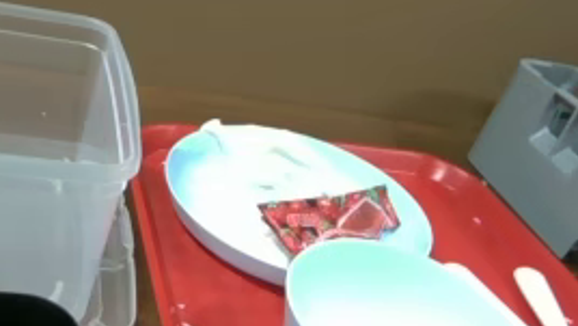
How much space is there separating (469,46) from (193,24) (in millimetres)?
276

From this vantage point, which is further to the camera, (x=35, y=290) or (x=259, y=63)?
(x=259, y=63)

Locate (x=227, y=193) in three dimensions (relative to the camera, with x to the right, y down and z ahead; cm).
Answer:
(-3.9, 1.9, 43.1)

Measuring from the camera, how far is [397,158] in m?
0.600

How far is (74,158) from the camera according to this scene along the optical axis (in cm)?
45.3

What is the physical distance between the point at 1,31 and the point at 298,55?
30.7cm

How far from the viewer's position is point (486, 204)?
22.66 inches

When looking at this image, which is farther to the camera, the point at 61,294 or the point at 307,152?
the point at 307,152

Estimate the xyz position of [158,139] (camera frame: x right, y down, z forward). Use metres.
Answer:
(-0.096, -0.017, 0.506)

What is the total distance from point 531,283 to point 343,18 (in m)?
0.288

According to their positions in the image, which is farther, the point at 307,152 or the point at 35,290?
the point at 307,152

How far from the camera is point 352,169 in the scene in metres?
0.532

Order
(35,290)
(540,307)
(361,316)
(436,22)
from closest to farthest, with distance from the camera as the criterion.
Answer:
1. (35,290)
2. (361,316)
3. (540,307)
4. (436,22)

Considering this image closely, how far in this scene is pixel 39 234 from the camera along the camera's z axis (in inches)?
11.26

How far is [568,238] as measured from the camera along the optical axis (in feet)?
1.812

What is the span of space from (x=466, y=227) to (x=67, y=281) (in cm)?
33.6

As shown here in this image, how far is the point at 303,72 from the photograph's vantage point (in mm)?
663

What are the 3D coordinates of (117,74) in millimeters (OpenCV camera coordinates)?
(-92, -47, 367)

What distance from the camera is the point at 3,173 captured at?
0.264 metres

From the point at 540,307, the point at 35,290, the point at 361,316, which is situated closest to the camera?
the point at 35,290

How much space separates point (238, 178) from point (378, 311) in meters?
0.123

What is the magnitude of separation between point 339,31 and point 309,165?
197mm

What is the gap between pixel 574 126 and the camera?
0.573 metres
